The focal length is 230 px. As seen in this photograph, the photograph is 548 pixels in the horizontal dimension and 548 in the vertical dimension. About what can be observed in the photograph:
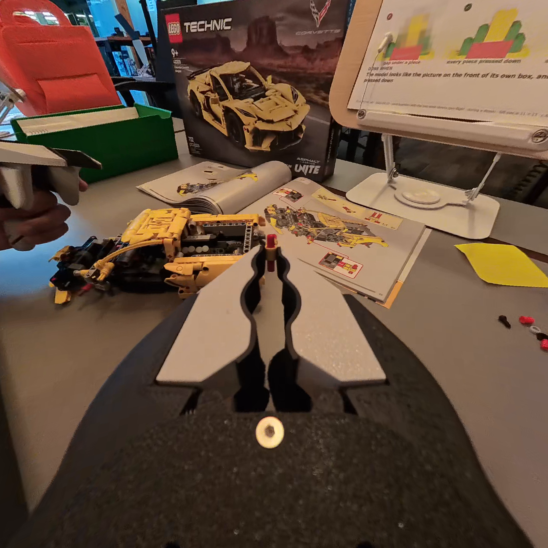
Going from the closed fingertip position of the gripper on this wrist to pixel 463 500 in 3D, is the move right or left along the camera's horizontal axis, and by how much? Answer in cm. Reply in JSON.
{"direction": "right", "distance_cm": 3.4}

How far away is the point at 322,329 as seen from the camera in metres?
0.079

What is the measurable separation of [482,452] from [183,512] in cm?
21.4

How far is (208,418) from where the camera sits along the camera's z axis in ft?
0.170

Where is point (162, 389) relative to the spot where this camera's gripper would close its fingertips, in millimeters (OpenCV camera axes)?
(-29, 46, -90)

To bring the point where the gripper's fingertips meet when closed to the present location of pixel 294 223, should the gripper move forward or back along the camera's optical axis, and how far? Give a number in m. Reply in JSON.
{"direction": "forward", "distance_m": 0.203}

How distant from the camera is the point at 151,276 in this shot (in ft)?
0.895

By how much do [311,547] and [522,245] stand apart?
45.2 centimetres

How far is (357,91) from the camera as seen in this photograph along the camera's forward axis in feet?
1.092

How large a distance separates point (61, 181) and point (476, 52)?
1.578 ft

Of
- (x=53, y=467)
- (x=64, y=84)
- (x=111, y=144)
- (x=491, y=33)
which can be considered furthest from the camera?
(x=64, y=84)

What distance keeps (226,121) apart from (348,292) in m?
0.474

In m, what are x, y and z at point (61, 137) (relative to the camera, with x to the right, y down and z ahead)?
(-0.395, -0.254, 0.427)

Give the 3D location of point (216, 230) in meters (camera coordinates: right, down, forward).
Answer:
(-0.074, -0.056, 0.298)

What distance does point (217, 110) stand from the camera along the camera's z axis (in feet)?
1.658

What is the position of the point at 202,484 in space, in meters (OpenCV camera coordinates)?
(-0.013, 0.039, 0.042)

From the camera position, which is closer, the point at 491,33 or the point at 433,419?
the point at 433,419

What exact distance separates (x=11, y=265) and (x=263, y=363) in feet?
1.217

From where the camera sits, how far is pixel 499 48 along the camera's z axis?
0.793 feet

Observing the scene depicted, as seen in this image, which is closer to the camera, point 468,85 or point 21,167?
point 21,167

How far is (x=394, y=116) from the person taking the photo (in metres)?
0.296

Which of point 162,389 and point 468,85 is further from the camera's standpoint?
point 468,85

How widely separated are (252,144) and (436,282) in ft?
1.475

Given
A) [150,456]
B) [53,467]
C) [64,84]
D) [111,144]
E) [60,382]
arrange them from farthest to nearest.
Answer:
[64,84] > [111,144] > [60,382] > [53,467] > [150,456]

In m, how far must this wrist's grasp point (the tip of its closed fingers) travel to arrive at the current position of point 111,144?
0.547

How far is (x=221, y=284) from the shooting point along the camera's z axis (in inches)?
3.98

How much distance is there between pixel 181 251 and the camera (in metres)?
0.265
